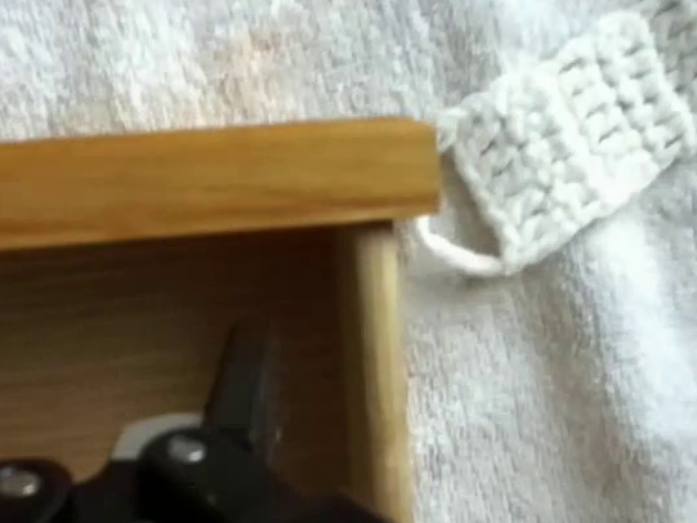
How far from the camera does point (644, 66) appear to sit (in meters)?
0.249

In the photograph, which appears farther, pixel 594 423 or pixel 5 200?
pixel 594 423

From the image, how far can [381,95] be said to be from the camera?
0.810ft

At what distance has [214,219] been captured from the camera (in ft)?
0.511

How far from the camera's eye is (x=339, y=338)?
24.2 cm

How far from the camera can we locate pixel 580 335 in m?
0.260

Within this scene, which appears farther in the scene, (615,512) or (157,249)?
(615,512)

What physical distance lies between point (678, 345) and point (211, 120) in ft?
0.467

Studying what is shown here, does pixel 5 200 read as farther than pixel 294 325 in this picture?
No

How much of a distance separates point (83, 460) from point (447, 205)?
120 millimetres

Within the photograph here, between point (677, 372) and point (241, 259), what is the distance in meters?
0.125

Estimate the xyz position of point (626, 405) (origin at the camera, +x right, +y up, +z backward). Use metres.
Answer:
(0.077, -0.040, -0.262)

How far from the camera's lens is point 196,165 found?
6.06 inches

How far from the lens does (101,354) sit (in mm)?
253

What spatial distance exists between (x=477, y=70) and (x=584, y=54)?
28mm

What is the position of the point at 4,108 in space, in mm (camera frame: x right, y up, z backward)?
(-87, 39, -241)

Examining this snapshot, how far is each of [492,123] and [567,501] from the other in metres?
0.111

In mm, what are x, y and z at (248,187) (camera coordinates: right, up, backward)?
(-16, 12, -155)

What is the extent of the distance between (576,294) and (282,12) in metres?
0.109

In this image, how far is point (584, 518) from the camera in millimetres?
273

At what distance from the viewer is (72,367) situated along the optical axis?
0.831 ft

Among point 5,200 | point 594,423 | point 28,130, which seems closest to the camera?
point 5,200

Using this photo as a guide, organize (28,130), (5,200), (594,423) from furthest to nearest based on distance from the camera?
(594,423)
(28,130)
(5,200)
